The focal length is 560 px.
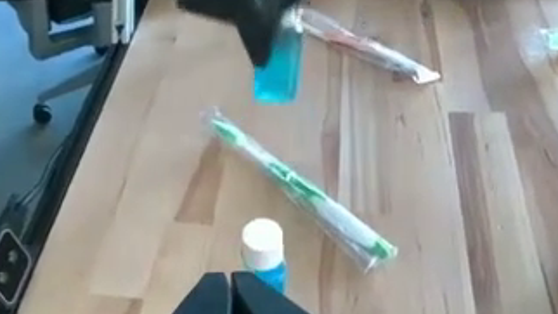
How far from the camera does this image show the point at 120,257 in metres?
0.412

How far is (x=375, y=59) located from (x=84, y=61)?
5.525 ft

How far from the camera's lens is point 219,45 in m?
0.596

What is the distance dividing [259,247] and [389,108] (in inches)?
9.80

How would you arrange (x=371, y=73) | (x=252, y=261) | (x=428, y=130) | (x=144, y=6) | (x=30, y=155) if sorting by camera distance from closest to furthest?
(x=252, y=261) < (x=428, y=130) < (x=371, y=73) < (x=144, y=6) < (x=30, y=155)

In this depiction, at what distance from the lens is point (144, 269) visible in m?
0.404

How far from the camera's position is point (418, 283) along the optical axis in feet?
1.283

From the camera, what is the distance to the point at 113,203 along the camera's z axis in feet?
1.476

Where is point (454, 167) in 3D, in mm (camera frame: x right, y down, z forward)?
(132, 9, 462)

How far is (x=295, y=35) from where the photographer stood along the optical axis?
443 mm

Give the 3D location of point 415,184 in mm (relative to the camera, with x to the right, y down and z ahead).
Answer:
(101, 22, 453)

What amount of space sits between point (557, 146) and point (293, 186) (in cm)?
20.4

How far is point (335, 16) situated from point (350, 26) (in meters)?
0.025

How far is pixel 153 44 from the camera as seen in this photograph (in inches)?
23.88

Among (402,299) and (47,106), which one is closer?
(402,299)

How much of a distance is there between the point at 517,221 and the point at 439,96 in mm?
140

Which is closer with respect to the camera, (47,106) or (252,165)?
(252,165)

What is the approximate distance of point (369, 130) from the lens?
1.628 feet

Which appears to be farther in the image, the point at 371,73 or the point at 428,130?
the point at 371,73

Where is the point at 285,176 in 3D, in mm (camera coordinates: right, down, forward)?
(3, 16, 455)

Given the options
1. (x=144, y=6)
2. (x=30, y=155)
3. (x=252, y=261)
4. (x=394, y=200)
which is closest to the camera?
(x=252, y=261)

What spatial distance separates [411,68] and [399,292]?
0.757 feet

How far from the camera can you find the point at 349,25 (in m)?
0.606
